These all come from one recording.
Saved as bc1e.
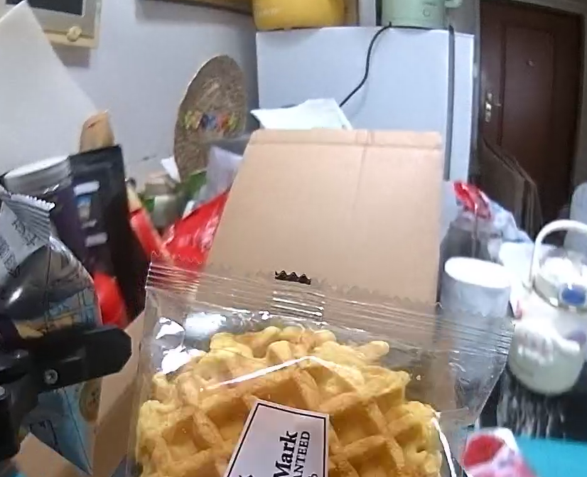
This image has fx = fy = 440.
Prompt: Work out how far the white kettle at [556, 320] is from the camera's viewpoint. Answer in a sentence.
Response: The white kettle at [556, 320] is at a depth of 39.7 centimeters.

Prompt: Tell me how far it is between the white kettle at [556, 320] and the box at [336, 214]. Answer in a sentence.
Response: As the crow flies, the white kettle at [556, 320] to the box at [336, 214] is 25.7 centimeters.

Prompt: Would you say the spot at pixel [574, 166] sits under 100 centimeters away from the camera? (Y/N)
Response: N

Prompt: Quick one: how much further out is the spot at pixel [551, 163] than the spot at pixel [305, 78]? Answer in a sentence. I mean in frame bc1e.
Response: Relative to the spot at pixel [305, 78], the spot at pixel [551, 163] is further back by 226.1 centimeters.

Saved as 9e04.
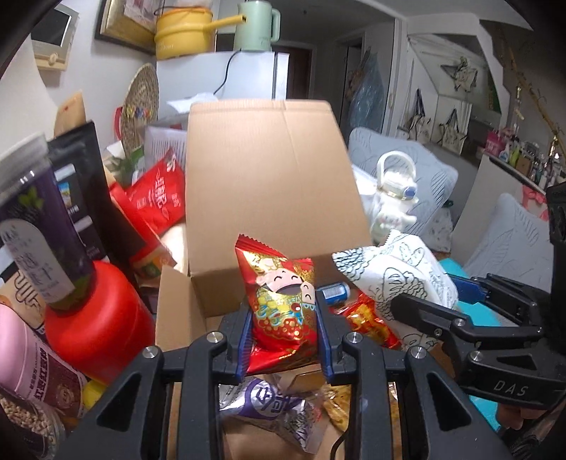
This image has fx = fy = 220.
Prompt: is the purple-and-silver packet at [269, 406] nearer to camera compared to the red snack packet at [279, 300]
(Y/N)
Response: N

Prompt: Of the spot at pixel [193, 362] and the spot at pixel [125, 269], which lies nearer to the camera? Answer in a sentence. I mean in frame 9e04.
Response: When the spot at pixel [193, 362] and the spot at pixel [125, 269] are compared by distance to the camera, the closer is the spot at pixel [193, 362].

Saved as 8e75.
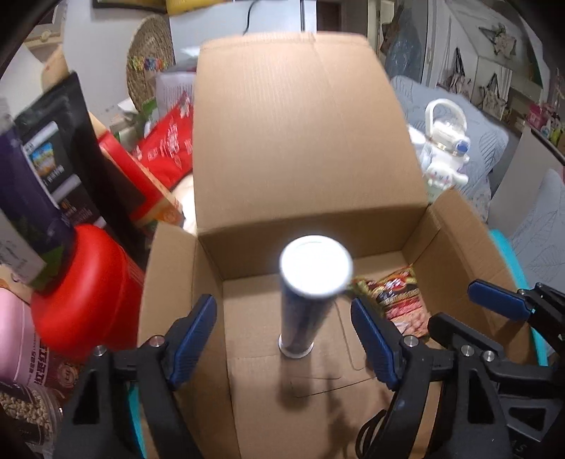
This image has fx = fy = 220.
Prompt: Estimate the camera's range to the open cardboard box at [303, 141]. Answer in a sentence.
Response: From the lens, the open cardboard box at [303, 141] is about 18.0 centimeters away.

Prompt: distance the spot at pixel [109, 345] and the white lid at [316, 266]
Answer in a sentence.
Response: A string stretched from the spot at pixel [109, 345] to the white lid at [316, 266] would measure 13.4 centimeters.

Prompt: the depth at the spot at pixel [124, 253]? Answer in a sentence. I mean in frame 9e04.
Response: The spot at pixel [124, 253] appears at a camera distance of 19.2 centimeters.

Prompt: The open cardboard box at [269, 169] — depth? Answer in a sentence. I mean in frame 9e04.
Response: The camera sees the open cardboard box at [269, 169] at a depth of 25.9 centimeters.

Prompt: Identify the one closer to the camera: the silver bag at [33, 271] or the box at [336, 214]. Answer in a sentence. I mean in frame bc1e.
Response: When the silver bag at [33, 271] and the box at [336, 214] are compared by distance to the camera, the closer is the silver bag.

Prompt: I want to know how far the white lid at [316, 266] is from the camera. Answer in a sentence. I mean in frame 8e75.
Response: The camera is separated from the white lid at [316, 266] by 8.1 centimeters.

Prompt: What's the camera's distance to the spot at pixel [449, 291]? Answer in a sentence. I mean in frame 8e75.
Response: Seen from the camera, the spot at pixel [449, 291] lies at a depth of 16.9 centimeters.

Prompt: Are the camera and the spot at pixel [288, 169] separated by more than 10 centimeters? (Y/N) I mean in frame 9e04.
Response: Y

